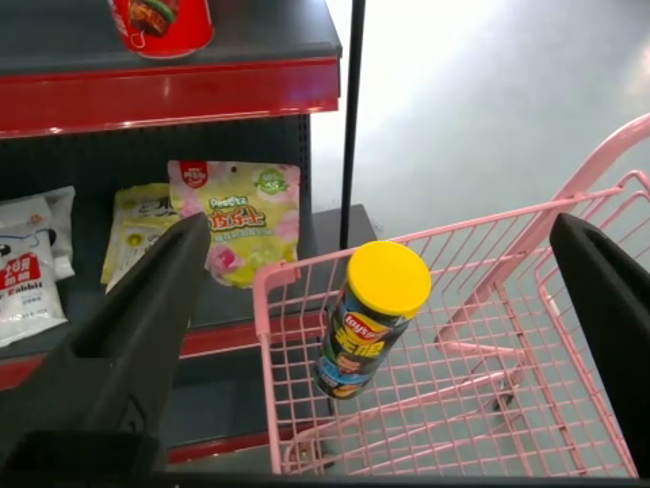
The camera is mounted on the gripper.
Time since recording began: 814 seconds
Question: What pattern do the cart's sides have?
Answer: A wire grid

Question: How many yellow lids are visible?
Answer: There is one yellow lid.

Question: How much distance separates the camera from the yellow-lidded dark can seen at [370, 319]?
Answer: 35.0cm.

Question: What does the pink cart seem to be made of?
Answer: Coated metal wire

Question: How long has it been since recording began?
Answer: 814 seconds

